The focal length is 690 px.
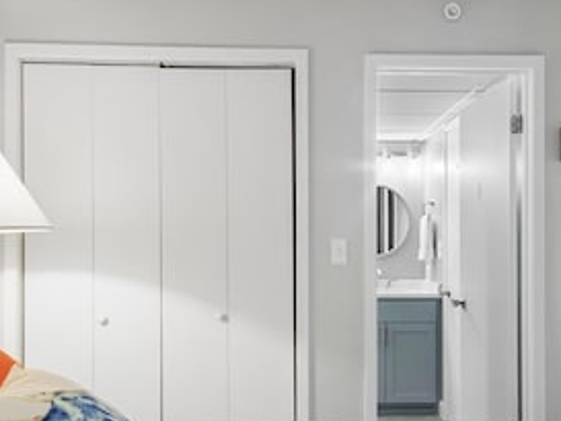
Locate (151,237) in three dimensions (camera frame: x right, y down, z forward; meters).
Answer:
(-0.59, 0.13, 3.17)

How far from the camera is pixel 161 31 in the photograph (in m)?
3.21

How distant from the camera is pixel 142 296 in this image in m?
3.16

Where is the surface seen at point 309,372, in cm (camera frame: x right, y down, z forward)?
(14, 75, 312)

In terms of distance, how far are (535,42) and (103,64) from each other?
6.57 ft

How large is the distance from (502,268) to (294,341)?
1091 millimetres

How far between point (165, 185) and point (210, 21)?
0.78m

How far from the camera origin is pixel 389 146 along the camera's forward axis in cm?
545

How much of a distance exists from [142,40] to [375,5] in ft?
3.53

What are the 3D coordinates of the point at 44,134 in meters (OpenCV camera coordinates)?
(-1.07, -0.34, 3.20)

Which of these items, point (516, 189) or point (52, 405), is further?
point (516, 189)

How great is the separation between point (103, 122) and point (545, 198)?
207 centimetres

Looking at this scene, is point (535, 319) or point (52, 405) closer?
point (52, 405)

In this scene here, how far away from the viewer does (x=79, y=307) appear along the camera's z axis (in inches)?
124

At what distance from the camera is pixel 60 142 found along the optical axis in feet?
10.5

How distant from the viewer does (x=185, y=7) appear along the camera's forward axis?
10.6 ft

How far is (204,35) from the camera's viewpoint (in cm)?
322

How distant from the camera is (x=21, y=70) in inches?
126

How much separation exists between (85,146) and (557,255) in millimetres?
2242

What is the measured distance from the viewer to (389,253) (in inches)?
213

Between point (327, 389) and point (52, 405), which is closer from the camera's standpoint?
point (52, 405)
